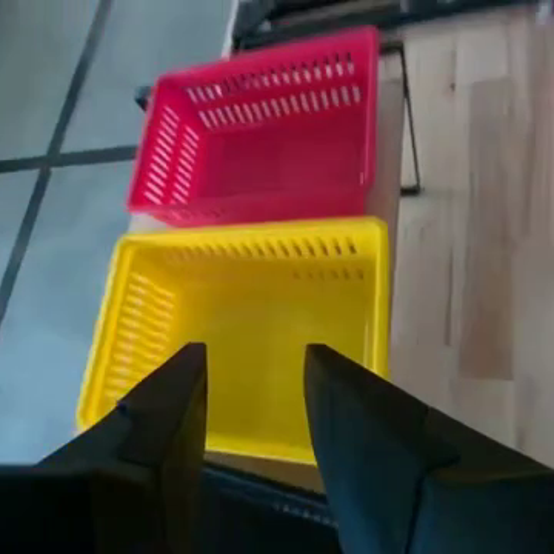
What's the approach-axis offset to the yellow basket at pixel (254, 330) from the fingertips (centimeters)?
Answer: Something like 17.8 centimeters.
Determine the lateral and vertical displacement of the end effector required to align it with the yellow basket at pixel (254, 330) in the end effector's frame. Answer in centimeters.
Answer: Go 1.1 centimeters right and 7.5 centimeters down.
